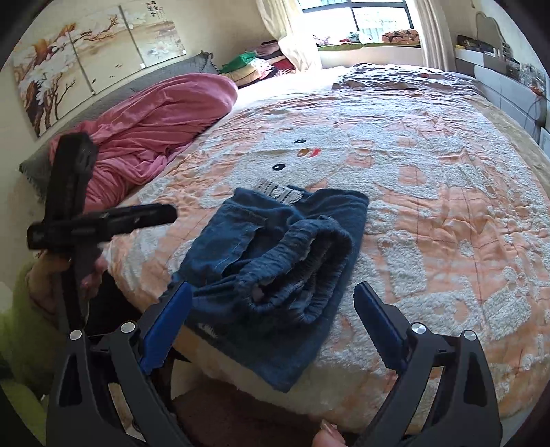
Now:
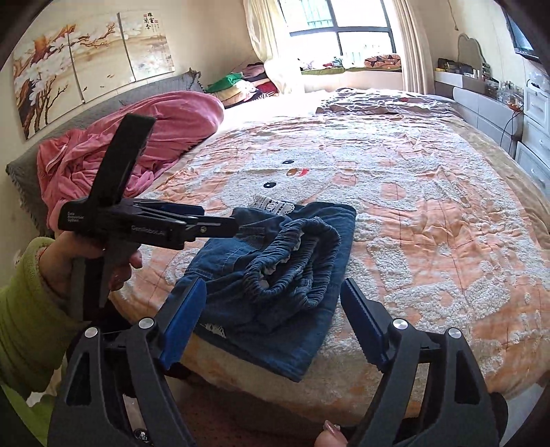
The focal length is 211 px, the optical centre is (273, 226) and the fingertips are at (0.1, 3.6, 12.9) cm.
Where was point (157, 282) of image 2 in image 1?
[160, 274]
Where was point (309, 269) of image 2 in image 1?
[312, 280]
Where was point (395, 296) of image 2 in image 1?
[403, 305]
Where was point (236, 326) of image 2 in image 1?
[228, 328]
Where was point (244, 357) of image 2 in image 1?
[236, 361]
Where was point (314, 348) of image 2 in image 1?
[306, 358]
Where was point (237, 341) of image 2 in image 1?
[229, 345]
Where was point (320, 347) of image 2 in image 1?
[313, 357]
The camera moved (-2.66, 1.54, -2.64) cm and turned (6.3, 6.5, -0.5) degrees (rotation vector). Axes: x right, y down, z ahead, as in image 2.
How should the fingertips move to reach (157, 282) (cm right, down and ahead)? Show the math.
In image 1: (160, 274)
Lens distortion: large, but it has little effect on this depth
Without the rotation = (160, 274) rotated by (-6.3, -6.5, 0.5) degrees = (122, 302)
Parallax in x = 122 - 157 = -35 px
Pixels from centre = 122 - 273 = -151 px
Depth = (focal length * move right - pixels from centre * move ahead) / parallax = (211 * (-2.66) - (-151) * (-2.64)) / (-35) = (-561.26 - 398.64) / (-35) = -959.9 / (-35) = 27.4 cm
Right of the camera ~ -17.3 cm
Down from the camera ~ 8.5 cm
From the fingertips = (right, down, depth) - fingertips = (-17.3, 8.5, 27.4) - (0.1, 3.6, 12.9) = (-17.4, 4.9, 14.5) cm
Between the fingers? no
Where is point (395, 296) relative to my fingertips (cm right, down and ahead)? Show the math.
In image 1: (403, 305)
Lens distortion: large, but it has little effect on this depth
Without the rotation = (403, 305) rotated by (-6.3, -6.5, 0.5) degrees = (376, 328)
Parallax in y = 328 - 296 = 32 px
Pixels from centre = 328 - 226 = 102 px
Depth = (focal length * move down - pixels from centre * move ahead) / parallax = (211 * 1.54 - 102 * (-2.64)) / 32 = (324.94 - (-269.28)) / 32 = 594.22 / 32 = 18.6 cm
Right of the camera ~ 12.8 cm
Down from the camera ~ 7.4 cm
From the fingertips = (right, down, depth) - fingertips = (12.8, 7.4, 18.6) - (0.1, 3.6, 12.9) = (12.7, 3.8, 5.7) cm
Between the fingers? no
